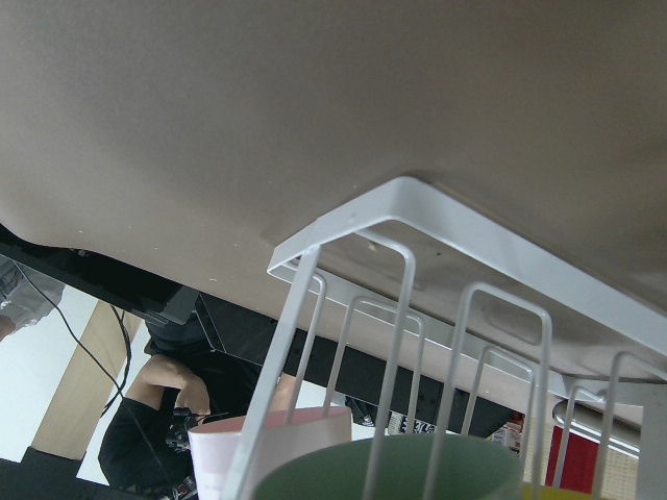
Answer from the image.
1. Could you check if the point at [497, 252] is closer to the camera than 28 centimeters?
yes
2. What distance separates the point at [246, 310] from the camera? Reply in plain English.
It's 48.1 centimeters away.
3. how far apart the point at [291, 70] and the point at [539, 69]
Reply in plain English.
Around 5.6 centimeters, point to point.
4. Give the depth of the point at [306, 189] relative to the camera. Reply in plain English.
It's 17.6 centimeters away.
